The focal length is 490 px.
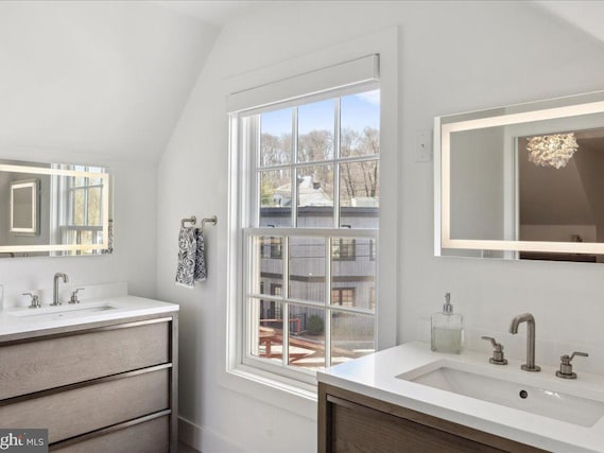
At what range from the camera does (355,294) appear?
7.38ft

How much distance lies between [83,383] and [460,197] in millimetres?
1958

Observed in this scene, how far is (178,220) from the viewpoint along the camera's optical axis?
3122mm

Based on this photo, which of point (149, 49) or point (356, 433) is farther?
point (149, 49)

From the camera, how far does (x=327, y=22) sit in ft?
7.42

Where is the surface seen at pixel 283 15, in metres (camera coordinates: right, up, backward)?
(-0.09, 1.06, -2.46)

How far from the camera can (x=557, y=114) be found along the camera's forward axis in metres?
1.55

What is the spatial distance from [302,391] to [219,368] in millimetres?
652

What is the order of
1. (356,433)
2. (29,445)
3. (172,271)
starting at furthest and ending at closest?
(172,271)
(29,445)
(356,433)

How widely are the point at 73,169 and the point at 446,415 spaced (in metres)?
2.50

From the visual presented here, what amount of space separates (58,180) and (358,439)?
2.25m

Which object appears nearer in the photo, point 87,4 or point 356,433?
point 356,433

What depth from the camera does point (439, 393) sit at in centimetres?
134

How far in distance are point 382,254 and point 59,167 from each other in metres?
1.95

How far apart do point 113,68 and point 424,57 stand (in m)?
1.68

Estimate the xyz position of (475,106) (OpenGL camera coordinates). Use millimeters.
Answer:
(628, 435, -1766)

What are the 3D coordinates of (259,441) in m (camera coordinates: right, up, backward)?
(-0.22, -1.12, -2.55)

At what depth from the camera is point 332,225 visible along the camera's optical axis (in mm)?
2343

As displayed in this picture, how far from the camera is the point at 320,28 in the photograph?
7.52ft

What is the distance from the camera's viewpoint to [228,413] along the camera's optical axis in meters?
2.76

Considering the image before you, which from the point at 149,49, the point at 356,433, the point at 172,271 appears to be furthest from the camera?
the point at 172,271

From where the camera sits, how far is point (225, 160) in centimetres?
278

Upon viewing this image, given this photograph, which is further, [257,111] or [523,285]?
[257,111]
